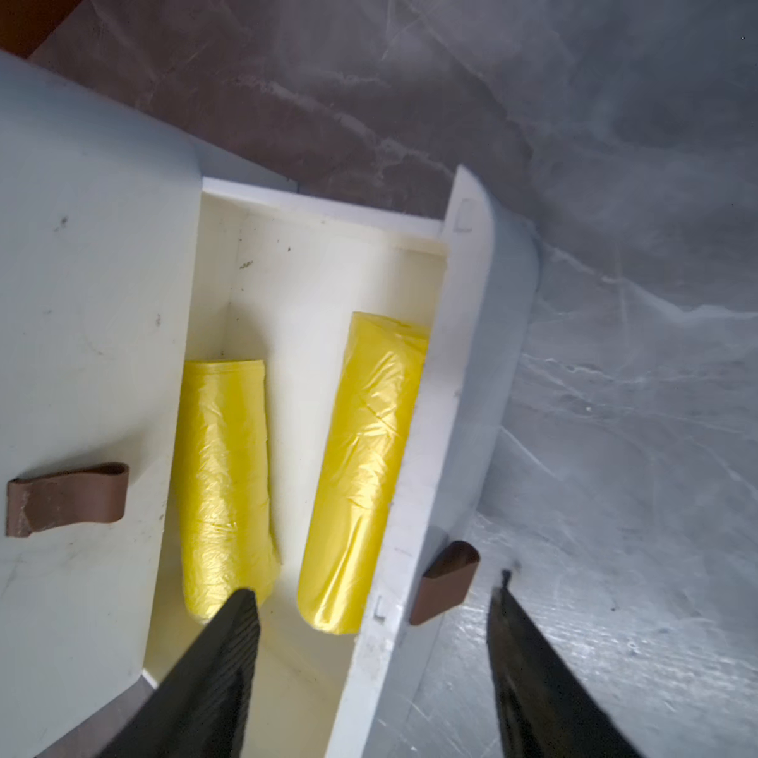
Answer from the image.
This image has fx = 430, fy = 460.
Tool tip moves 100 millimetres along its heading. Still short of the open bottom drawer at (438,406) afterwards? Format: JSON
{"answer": false}
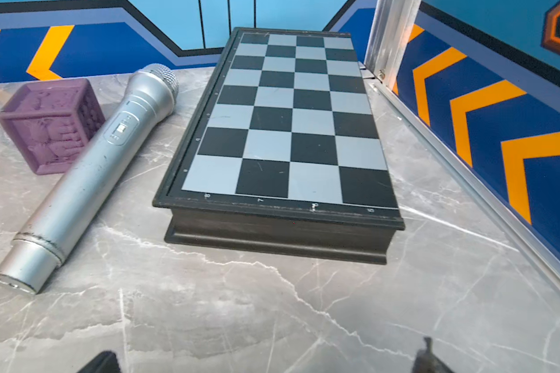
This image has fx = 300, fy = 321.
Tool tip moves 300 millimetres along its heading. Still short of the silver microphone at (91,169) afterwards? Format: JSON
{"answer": false}
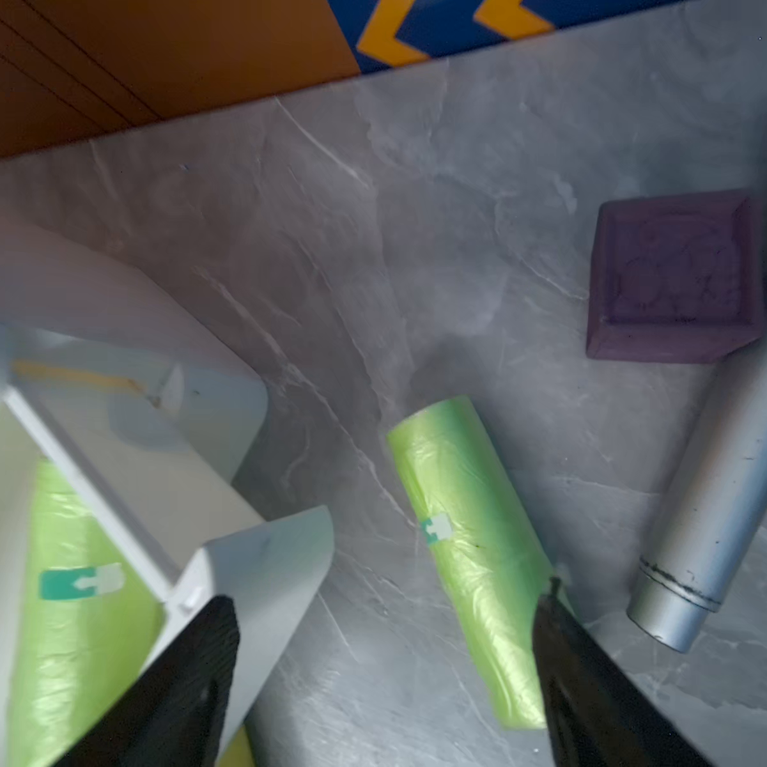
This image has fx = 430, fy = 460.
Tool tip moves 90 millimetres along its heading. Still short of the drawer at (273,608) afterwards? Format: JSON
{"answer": false}
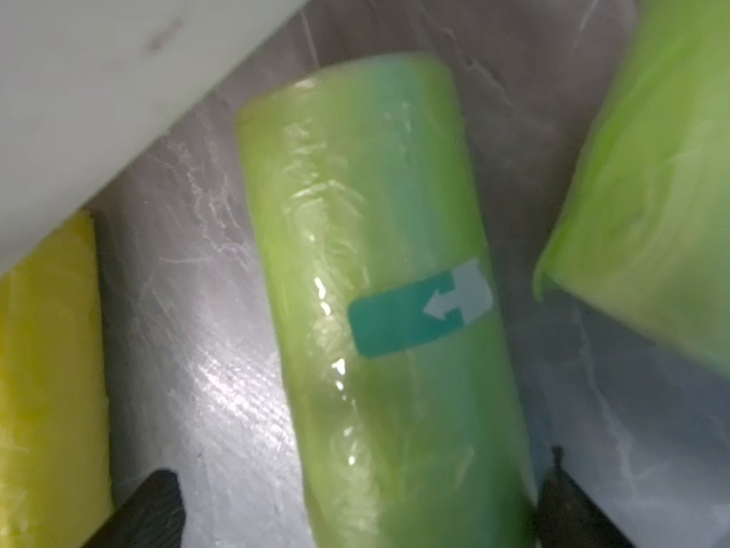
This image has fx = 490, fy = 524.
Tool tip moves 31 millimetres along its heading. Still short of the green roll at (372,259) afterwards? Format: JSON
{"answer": false}
